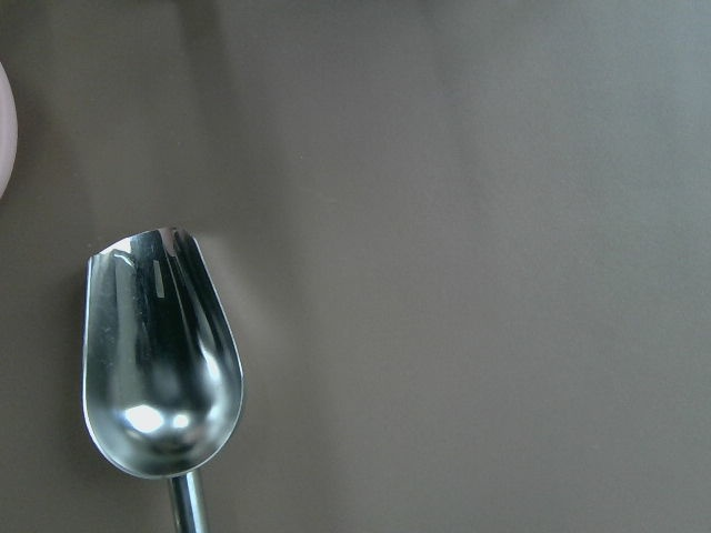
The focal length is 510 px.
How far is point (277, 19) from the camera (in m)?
0.323
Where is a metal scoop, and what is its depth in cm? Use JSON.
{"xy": [161, 360], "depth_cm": 31.3}
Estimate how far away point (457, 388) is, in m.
0.330
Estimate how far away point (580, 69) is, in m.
0.316
